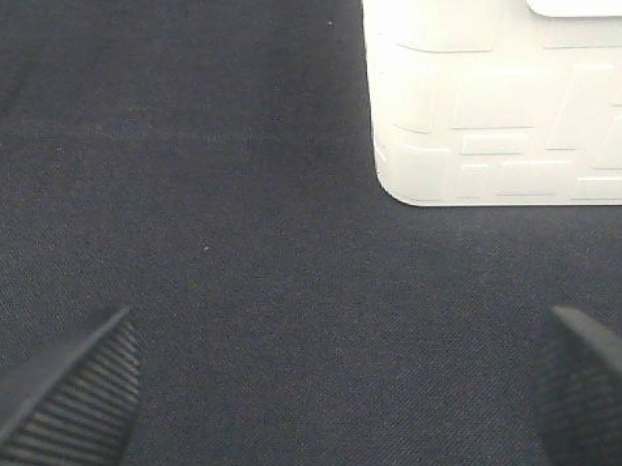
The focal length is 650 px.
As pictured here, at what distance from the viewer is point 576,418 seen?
0.350 ft

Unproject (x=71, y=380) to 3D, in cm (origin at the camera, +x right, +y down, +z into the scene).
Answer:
(-3.4, 2.1, 9.8)

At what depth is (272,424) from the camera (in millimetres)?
362

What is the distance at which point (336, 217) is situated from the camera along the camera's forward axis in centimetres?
43.9

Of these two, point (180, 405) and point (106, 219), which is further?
point (106, 219)

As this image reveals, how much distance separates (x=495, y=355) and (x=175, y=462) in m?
0.183

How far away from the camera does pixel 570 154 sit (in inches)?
14.98

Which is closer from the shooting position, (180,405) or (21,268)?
(180,405)

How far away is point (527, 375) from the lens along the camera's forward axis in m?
0.369

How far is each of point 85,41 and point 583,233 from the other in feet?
1.406

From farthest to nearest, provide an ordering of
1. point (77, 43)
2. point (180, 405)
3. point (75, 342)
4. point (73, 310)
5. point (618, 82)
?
1. point (77, 43)
2. point (73, 310)
3. point (180, 405)
4. point (618, 82)
5. point (75, 342)

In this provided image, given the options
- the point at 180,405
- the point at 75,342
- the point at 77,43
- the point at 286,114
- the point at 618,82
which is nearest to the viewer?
the point at 75,342

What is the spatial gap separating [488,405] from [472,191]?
133mm

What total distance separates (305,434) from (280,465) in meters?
0.020

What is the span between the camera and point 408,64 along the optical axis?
326 mm

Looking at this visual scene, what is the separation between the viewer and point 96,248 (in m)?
0.435

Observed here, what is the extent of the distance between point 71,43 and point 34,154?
0.416ft

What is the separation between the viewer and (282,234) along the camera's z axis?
434 mm

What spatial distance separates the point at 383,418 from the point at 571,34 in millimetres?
219

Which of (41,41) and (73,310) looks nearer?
(73,310)

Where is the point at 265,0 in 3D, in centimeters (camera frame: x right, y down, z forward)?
(-4.1, -21.1, 58.3)

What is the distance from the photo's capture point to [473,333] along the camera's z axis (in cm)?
38.5

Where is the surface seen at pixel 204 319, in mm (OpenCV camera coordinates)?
(-64, 51, 401)
